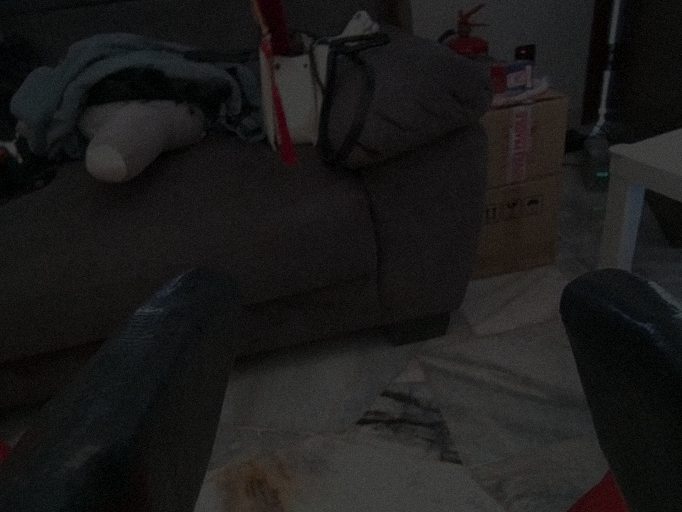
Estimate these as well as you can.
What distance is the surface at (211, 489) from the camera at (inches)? around 34 inches
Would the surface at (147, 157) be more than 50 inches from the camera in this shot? no
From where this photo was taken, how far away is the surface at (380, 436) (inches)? around 35 inches
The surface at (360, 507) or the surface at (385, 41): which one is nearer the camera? the surface at (360, 507)
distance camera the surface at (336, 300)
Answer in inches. around 38 inches
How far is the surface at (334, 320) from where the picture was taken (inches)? around 39 inches
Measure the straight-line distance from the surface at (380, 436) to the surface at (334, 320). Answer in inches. around 9 inches
